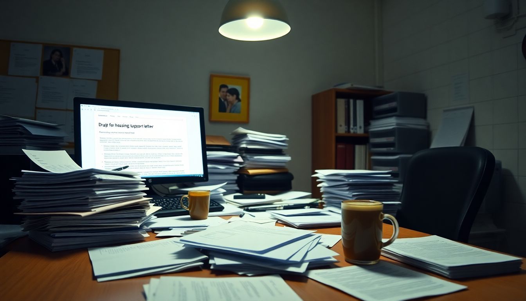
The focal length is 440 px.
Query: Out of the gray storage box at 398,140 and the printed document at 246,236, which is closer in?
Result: printed document
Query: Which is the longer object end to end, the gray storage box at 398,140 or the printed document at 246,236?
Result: gray storage box
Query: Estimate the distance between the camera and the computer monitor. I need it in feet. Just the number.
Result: 4.7
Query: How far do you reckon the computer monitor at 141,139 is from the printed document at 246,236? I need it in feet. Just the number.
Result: 2.2
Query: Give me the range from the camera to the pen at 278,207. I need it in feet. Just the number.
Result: 4.7
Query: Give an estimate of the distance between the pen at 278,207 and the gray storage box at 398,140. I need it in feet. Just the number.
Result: 3.7
